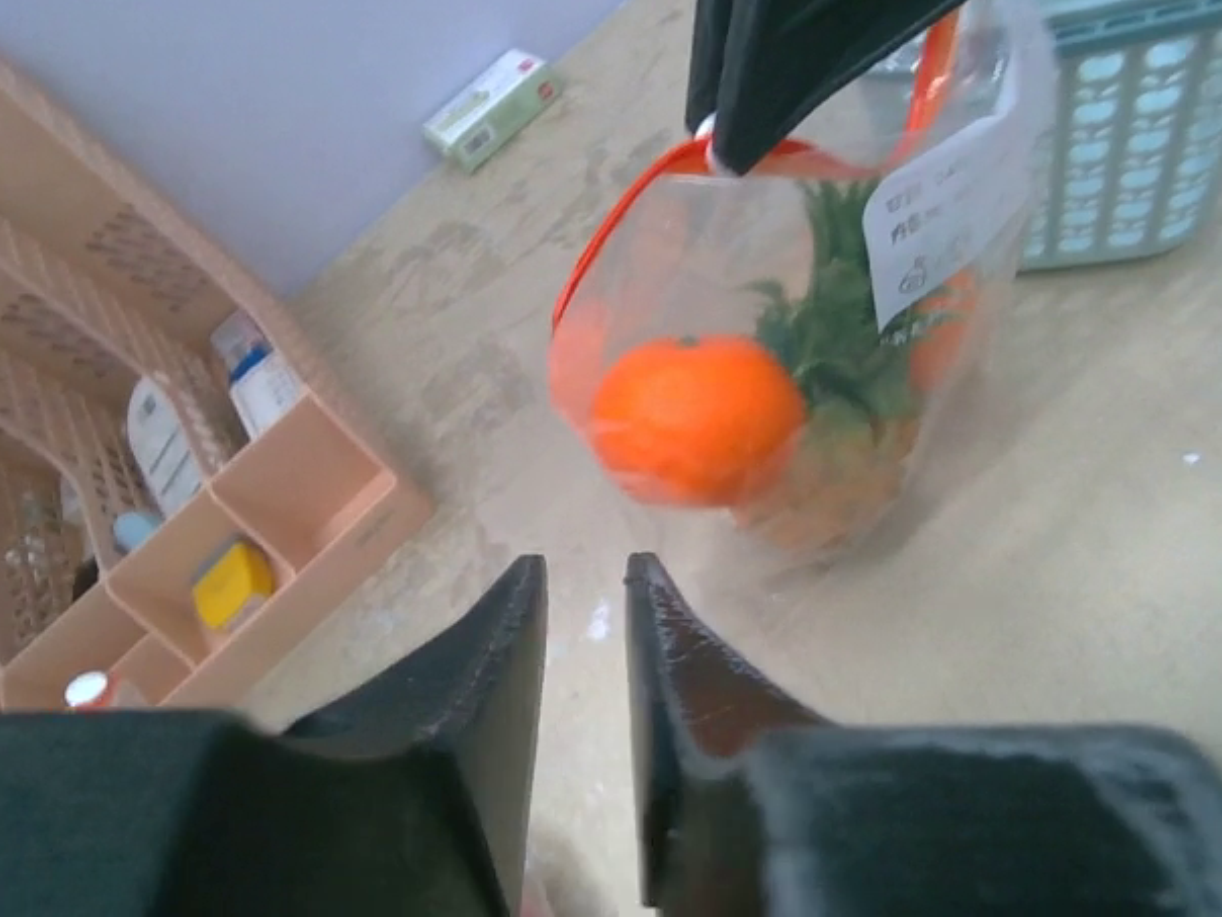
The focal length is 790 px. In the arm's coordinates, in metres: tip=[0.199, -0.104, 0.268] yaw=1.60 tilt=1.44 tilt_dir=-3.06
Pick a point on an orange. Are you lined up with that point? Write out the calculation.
Orange: at (696, 415)
Where the gripper would land if lowered vertically: (828, 793)
Gap right in the image ~ 0.003 m
Gap up in the image ~ 0.082 m
Image right, in the arm's axes = (cos(yaw), sin(yaw)) = (cos(1.60), sin(1.60)) = (-0.029, 1.000)
Image up, in the arm's axes = (-sin(yaw), cos(yaw)) = (-1.000, -0.029)
Move = gap right * image right + gap up * image up = 0.003 * (-0.029, 1.000) + 0.082 * (-1.000, -0.029) = (-0.082, 0.001) m
New position = tip + move = (0.199, -0.104) + (-0.082, 0.001) = (0.117, -0.103) m
Distance to move = sqrt((-0.082)**2 + 0.001**2) = 0.082 m
Lined up (within 0.02 m)? 0.082 >= 0.02, so no
